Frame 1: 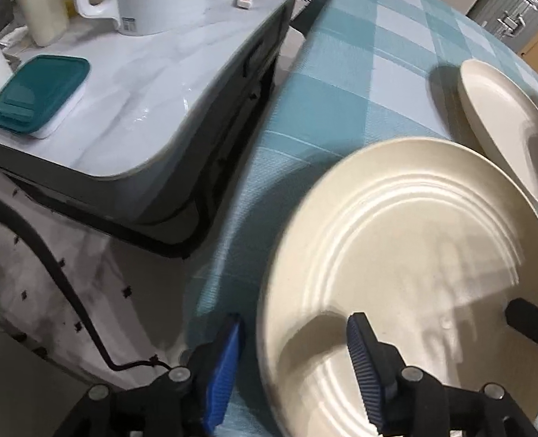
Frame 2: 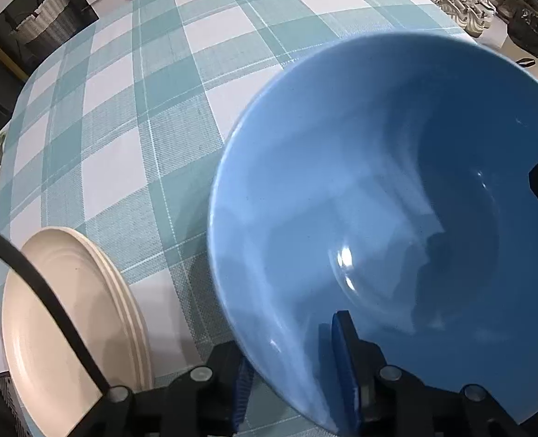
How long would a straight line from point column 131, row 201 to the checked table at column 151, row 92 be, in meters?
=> 0.126 m
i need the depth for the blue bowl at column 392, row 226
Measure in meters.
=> 0.156 m
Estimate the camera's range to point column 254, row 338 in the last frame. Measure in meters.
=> 0.089 m
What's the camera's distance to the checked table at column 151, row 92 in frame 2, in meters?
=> 0.266 m
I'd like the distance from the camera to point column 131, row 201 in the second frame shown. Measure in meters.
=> 0.228 m
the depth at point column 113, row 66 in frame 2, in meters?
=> 0.298 m
